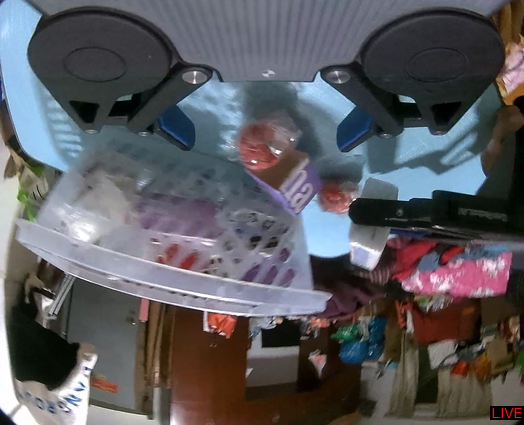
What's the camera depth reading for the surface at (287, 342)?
109.1 inches
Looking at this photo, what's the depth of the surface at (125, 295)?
82.3 inches
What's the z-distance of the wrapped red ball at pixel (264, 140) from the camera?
6.4 inches
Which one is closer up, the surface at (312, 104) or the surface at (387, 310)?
the surface at (312, 104)
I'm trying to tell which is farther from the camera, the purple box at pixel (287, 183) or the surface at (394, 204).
the purple box at pixel (287, 183)
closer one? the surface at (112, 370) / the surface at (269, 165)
the surface at (269, 165)
